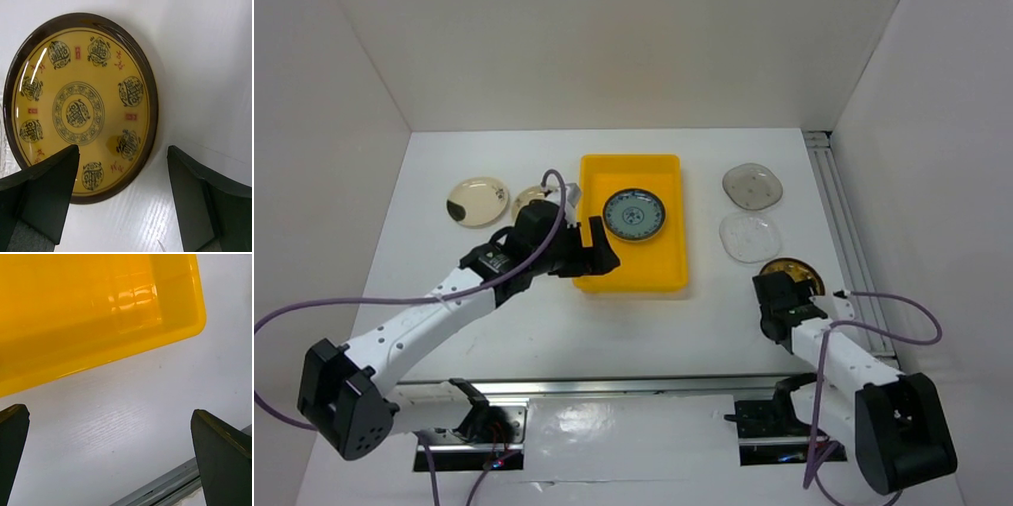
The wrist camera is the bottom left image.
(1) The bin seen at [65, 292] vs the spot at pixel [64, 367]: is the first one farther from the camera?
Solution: yep
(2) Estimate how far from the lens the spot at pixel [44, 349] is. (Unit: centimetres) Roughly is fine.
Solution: From the lens, the spot at pixel [44, 349] is about 30 cm away.
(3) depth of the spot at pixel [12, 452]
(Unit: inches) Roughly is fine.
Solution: The distance between the lens and the spot at pixel [12, 452] is 5 in.
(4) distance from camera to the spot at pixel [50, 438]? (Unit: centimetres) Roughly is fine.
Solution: In camera coordinates, the spot at pixel [50, 438] has a depth of 31 cm.
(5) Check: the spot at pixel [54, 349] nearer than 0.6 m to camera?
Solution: yep
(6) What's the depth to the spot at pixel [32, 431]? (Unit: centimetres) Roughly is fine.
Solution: The camera sees the spot at pixel [32, 431] at a depth of 30 cm.
